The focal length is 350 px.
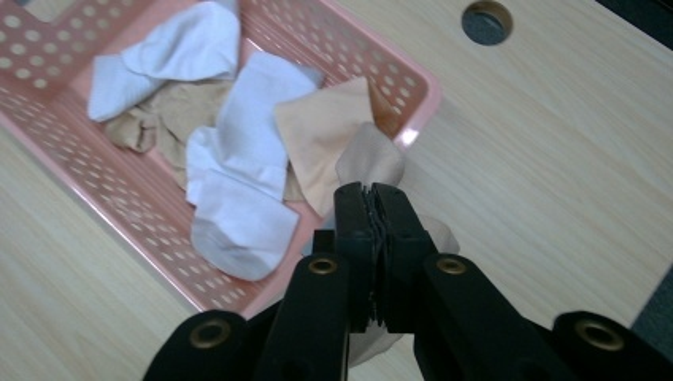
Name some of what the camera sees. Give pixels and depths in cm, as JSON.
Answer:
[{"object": "white socks", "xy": [226, 169], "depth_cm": 28.1}, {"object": "peach sock", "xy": [323, 130], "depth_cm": 26.3}]

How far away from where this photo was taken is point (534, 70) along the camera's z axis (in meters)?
0.318

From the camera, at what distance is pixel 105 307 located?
0.944ft

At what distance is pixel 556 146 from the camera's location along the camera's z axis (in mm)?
306

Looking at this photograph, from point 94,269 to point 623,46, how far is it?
517 mm

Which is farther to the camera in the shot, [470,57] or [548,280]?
[470,57]

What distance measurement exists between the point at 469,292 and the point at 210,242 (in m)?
0.254

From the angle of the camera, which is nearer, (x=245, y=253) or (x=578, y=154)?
(x=245, y=253)

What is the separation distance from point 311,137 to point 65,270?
0.240 m

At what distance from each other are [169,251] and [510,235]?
26.9 centimetres

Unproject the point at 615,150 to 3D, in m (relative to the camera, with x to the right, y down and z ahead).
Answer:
(0.248, -0.036, 0.305)

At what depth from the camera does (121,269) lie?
293 mm

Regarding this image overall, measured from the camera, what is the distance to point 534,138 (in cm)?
30.7

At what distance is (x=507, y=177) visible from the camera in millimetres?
302

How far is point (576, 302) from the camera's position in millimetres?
284

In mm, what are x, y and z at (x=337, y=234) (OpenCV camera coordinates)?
(0, 10, 81)

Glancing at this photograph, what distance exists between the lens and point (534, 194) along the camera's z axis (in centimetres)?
29.9
